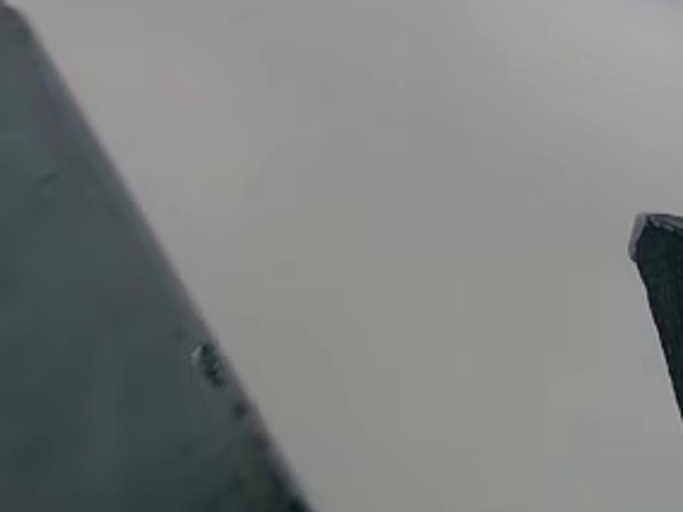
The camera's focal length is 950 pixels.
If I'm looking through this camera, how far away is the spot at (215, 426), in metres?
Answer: 0.15 m.
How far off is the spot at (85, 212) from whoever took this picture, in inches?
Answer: 7 in.
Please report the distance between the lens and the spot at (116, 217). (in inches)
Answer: 7 in.
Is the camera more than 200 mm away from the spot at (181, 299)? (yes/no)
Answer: No.
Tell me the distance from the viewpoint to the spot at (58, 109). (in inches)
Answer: 8 in.
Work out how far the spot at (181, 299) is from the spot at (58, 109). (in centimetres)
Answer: 6 cm.
